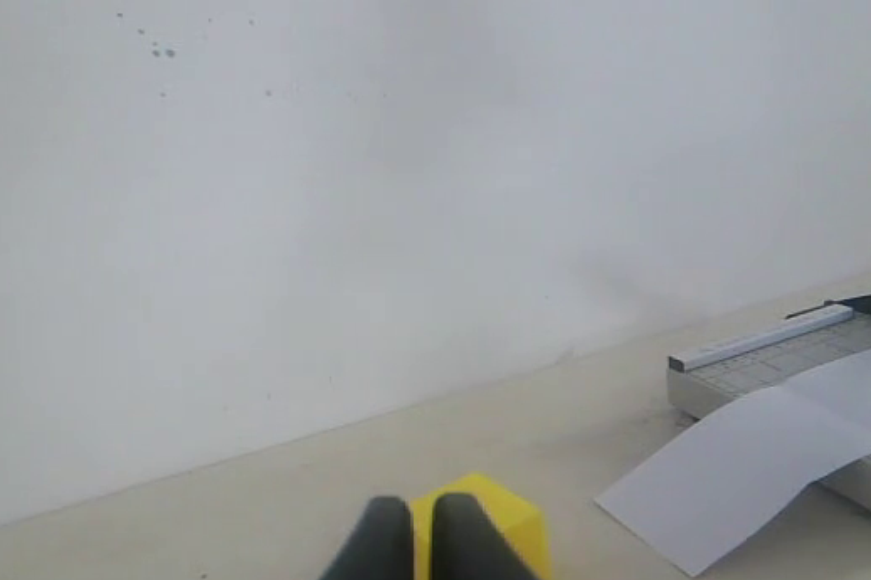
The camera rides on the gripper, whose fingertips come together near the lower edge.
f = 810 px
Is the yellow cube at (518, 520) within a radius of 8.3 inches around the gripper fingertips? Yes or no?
no

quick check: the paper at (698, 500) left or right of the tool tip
right

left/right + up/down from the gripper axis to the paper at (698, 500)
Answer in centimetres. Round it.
right by 18 centimetres / down by 19 centimetres

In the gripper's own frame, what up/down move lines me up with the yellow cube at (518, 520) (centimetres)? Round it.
down by 16 centimetres

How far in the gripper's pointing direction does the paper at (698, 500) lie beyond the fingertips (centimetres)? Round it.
34 centimetres

